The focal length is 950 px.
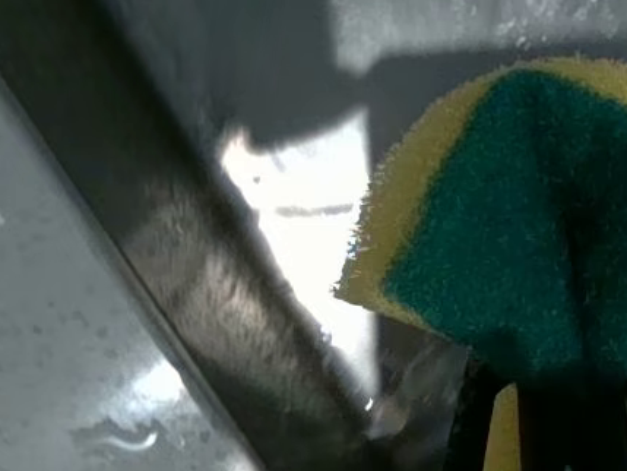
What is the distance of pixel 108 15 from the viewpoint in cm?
50.6

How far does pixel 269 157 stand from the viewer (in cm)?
53.0

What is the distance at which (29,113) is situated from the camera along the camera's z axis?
32.4 centimetres

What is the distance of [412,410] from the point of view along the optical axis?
1.705 feet

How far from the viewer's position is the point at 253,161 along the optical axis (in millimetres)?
529

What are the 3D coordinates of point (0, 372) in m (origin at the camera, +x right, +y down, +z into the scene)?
(-0.098, 0.045, 0.320)

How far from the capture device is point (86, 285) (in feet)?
1.05

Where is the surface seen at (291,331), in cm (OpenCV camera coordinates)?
(-1.0, 5.2, 51.9)

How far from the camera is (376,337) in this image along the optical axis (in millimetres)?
523

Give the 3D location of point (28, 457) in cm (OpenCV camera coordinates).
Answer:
(-9.1, 7.3, 32.2)

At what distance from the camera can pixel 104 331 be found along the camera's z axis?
0.32 m

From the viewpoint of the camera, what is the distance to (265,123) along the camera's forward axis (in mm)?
530

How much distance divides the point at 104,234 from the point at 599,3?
0.34m
